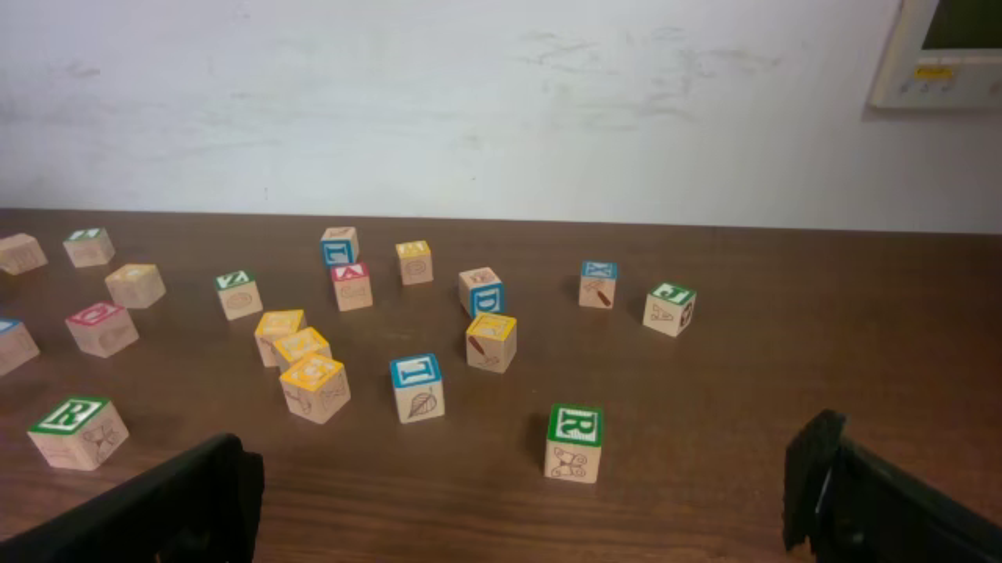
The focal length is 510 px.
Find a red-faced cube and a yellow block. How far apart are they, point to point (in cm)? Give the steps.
Red-faced cube: at (102, 329), depth ~ 39.6 cm
Yellow block: at (492, 326), depth ~ 38.1 cm
Gap across the image ~ 30.7 cm
Depth gap = 39.6 - 38.1 = 1.5 cm
Total distance = sqrt(gap across the image**2 + depth gap**2) = sqrt(30.7**2 + 1.5**2) = 30.7 cm
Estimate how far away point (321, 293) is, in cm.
48.8
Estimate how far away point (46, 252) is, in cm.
57.1
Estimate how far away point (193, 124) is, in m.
0.62
